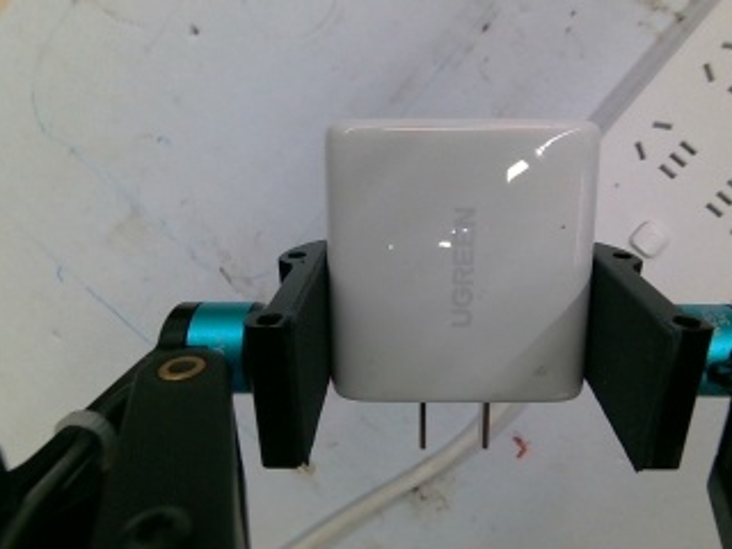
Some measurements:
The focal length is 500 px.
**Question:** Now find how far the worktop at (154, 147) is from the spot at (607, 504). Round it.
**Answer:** 12 inches

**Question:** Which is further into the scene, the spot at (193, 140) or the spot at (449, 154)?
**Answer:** the spot at (193, 140)

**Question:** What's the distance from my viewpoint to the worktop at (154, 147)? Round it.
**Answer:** 11 inches

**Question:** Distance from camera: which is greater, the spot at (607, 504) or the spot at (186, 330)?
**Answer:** the spot at (607, 504)

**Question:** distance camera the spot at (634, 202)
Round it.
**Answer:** 8 inches

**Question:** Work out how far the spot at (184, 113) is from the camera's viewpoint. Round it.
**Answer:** 10 inches

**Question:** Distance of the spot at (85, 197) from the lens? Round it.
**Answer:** 11 inches

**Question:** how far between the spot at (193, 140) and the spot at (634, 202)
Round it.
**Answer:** 9 inches

